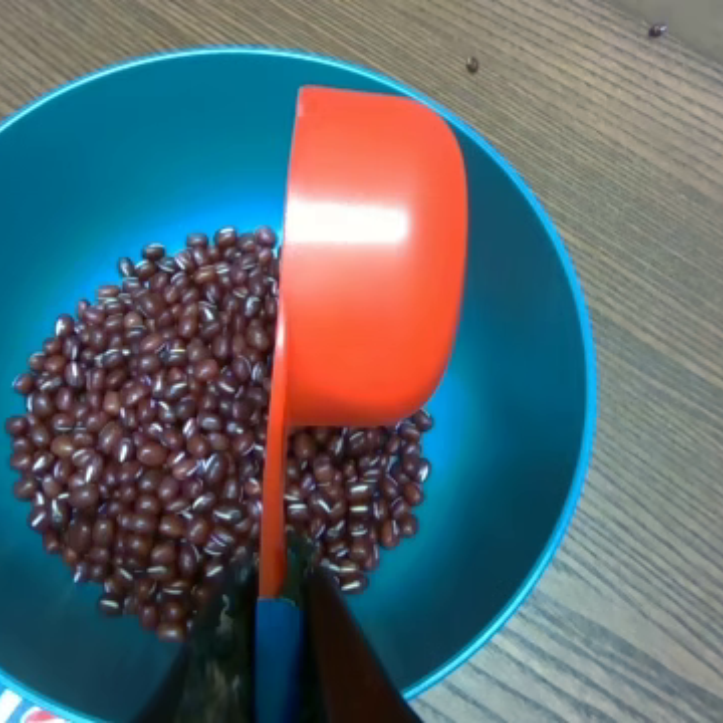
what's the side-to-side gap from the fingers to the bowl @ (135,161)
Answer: 48 millimeters left
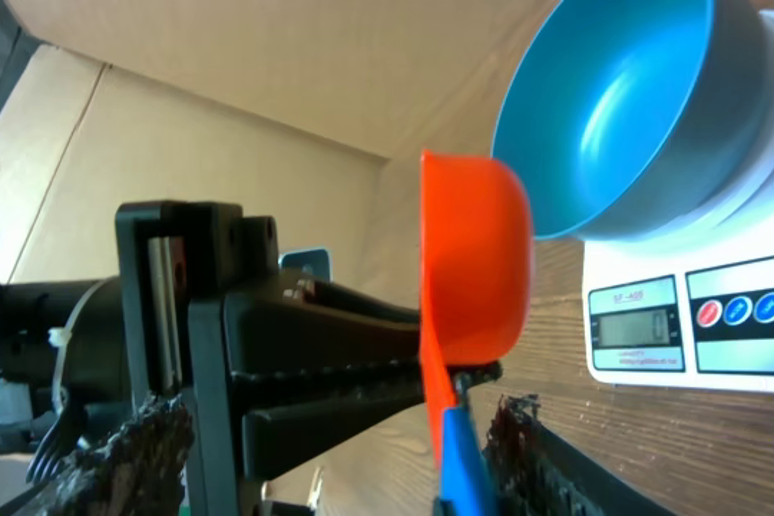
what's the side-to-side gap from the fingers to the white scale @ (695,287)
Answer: 194 millimeters right
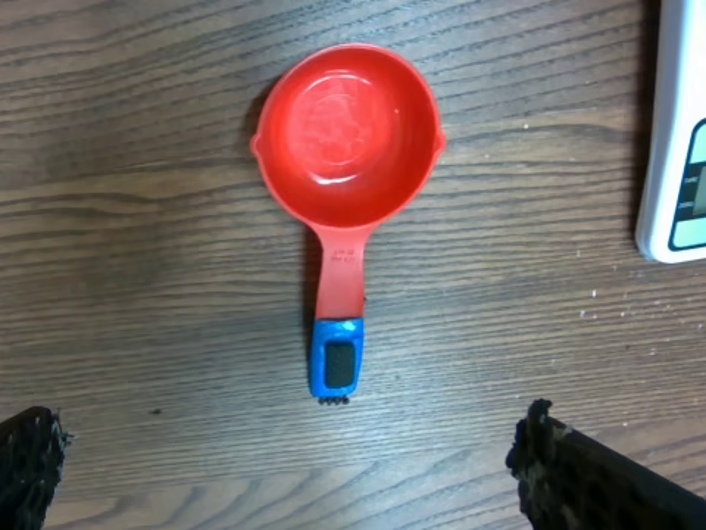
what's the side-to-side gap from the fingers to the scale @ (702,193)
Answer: 165 millimeters right
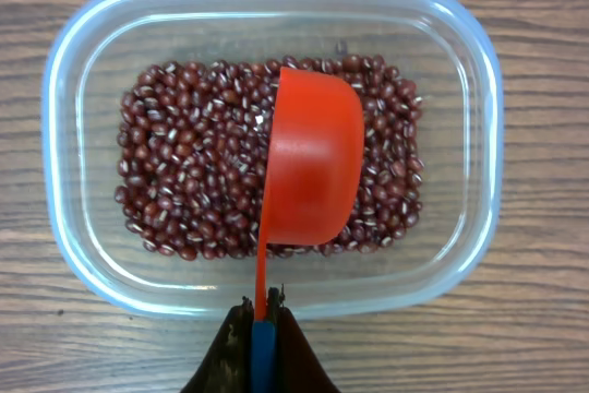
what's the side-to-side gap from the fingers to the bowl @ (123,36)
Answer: 78 millimeters left
